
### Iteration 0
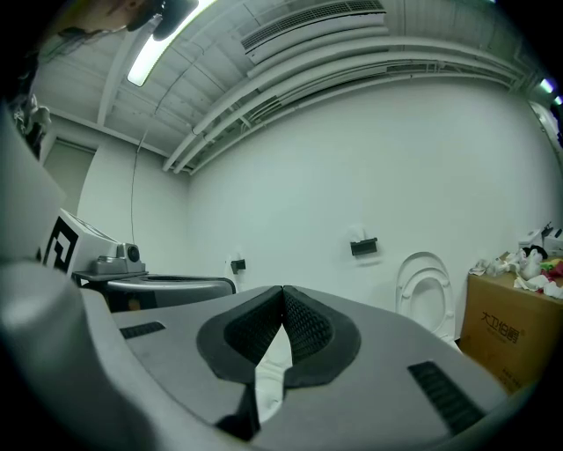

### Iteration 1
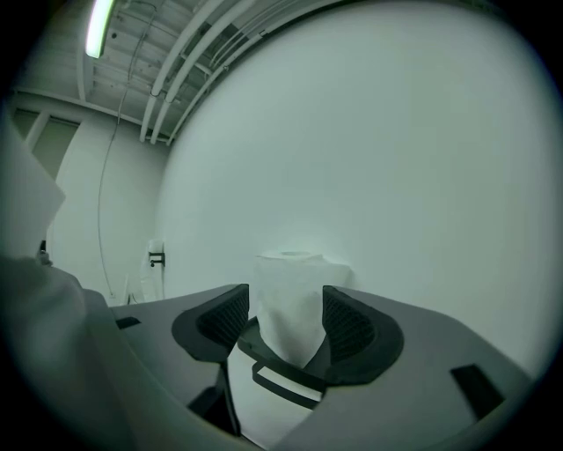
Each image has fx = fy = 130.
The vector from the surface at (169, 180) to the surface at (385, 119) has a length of 144 centimetres.
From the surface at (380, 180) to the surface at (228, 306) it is 20 centimetres.
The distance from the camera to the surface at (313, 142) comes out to 20 centimetres.
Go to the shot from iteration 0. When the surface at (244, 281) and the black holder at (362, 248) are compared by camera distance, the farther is the surface at (244, 281).
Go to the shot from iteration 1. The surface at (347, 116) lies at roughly 17 centimetres from the camera.
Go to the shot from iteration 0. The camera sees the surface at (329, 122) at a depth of 107 centimetres.
